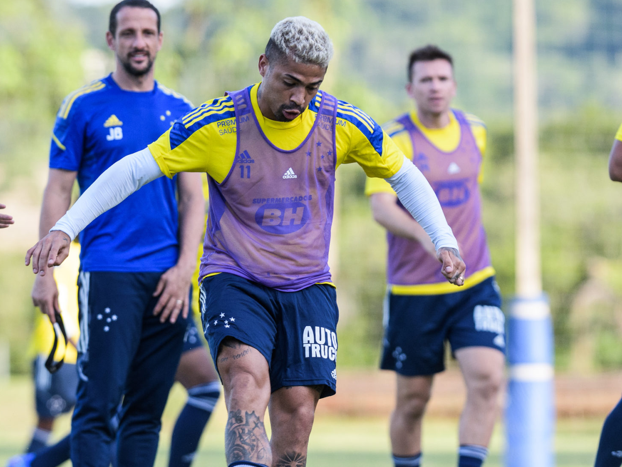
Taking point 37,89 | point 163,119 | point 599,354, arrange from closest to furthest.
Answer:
point 163,119 < point 37,89 < point 599,354

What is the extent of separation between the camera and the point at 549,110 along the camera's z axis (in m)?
79.3

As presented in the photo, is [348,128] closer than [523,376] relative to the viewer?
Yes

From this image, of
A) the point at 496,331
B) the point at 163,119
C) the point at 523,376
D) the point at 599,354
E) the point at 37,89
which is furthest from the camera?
the point at 599,354

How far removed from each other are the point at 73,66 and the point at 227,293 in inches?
1890

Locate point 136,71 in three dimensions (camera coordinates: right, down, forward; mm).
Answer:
(-860, -802, 12551)

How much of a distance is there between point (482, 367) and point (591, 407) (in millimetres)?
36986

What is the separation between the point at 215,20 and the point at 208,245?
51568mm

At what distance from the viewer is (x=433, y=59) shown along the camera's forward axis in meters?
15.8

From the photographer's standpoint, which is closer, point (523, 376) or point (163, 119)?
point (163, 119)

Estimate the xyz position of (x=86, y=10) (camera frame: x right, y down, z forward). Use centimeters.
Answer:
(-545, -543, 6171)

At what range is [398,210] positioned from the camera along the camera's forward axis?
50.9 feet

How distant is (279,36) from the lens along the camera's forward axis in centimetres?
893

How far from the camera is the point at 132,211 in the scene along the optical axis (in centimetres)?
1249

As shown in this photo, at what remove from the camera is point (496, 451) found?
4259 centimetres

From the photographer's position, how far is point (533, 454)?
64.7ft

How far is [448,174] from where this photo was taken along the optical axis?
1566 cm

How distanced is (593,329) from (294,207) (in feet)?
212

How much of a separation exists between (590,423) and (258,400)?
43704mm

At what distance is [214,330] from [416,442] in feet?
22.1

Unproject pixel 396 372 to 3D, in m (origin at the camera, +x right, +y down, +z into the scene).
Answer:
(0.54, 0.88, 16.05)

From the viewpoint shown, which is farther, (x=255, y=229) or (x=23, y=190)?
(x=23, y=190)

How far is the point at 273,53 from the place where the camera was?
29.7ft
